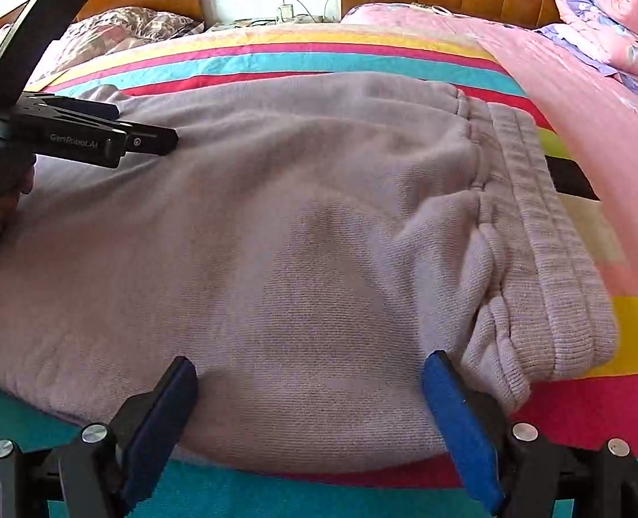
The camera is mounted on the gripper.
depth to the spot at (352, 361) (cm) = 11.6
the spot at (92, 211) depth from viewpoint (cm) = 17.1
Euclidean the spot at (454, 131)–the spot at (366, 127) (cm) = 4.7
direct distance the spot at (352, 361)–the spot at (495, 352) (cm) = 4.9
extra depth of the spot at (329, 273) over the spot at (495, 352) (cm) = 2.9
